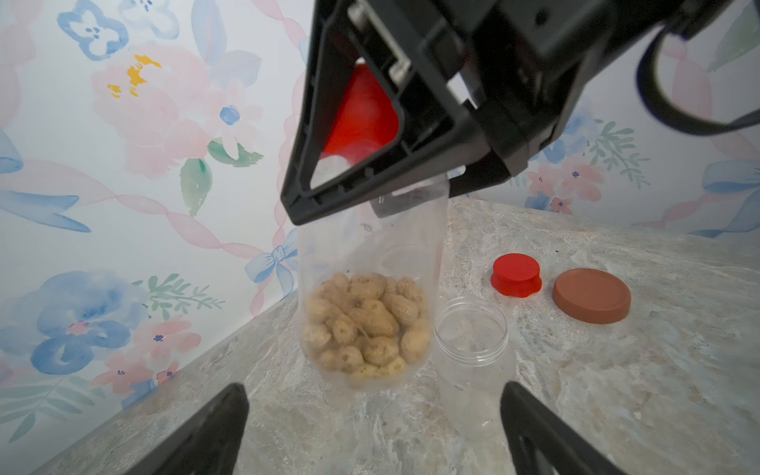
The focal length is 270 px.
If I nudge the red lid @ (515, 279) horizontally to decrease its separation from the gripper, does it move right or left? left
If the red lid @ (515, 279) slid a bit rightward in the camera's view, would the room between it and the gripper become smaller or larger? larger
